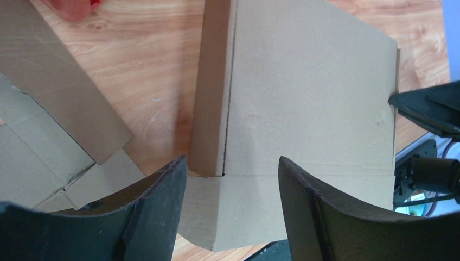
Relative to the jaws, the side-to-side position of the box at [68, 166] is 13 centimeters to the left.
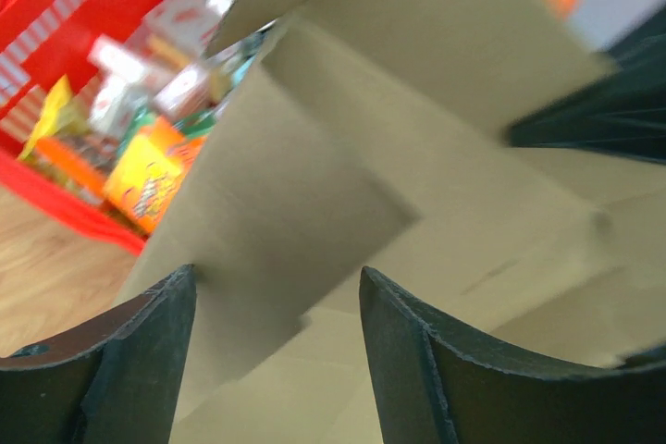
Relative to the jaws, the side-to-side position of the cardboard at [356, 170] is 3 centimeters to the right.
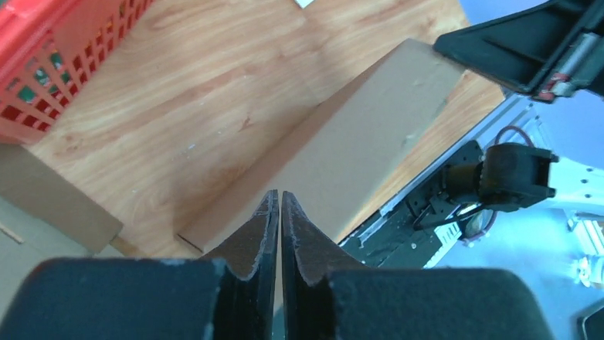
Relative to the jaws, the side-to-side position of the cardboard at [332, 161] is 4 centimeters to the right.
